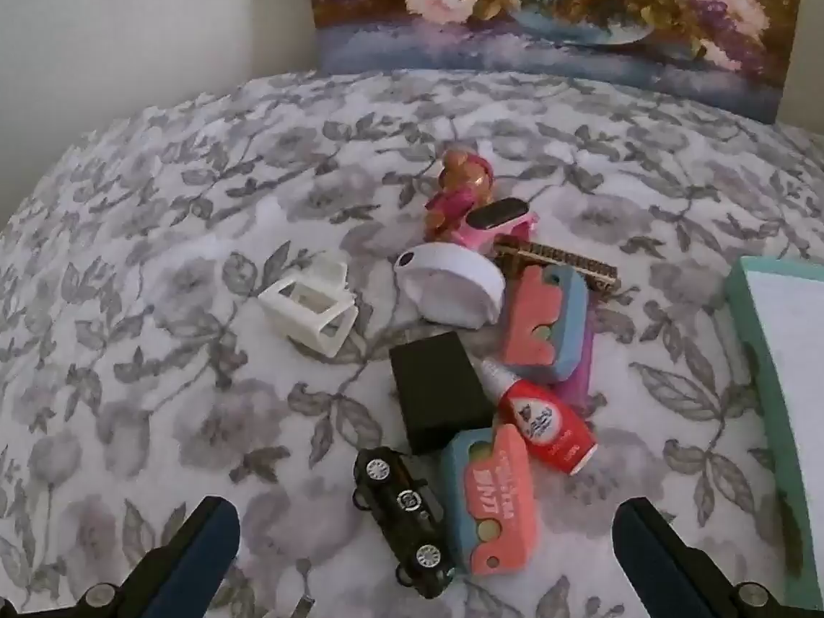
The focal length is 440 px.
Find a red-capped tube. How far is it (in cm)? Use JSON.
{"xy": [559, 439], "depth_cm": 20.8}
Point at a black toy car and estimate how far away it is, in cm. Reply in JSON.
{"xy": [395, 491], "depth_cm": 19.2}
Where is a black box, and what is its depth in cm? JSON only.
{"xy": [443, 400], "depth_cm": 21.4}
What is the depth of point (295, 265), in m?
0.303
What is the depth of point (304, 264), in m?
0.302
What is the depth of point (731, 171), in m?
0.331
